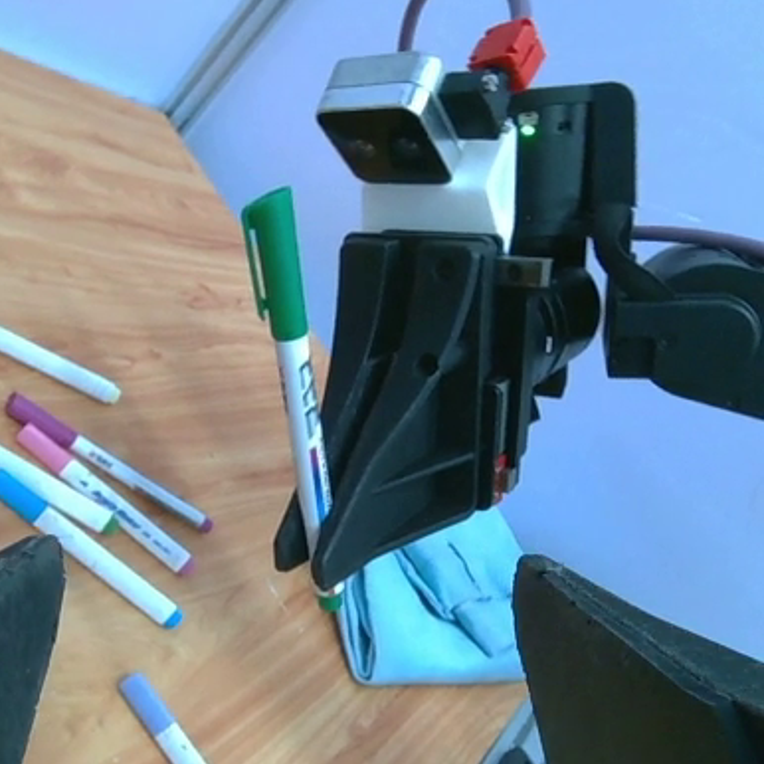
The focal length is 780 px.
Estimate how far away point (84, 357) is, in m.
0.50
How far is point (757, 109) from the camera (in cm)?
62.6
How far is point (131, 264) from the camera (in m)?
0.62
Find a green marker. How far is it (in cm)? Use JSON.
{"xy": [270, 216], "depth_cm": 20.8}
